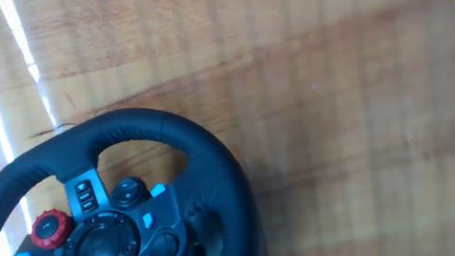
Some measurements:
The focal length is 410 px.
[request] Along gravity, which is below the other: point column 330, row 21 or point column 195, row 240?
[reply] point column 330, row 21
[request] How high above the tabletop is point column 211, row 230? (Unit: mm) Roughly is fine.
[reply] 159 mm
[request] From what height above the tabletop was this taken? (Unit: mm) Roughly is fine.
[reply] 487 mm
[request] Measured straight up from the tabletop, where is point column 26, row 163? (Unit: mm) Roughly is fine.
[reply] 101 mm
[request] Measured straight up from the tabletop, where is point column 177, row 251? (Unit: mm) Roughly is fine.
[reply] 183 mm
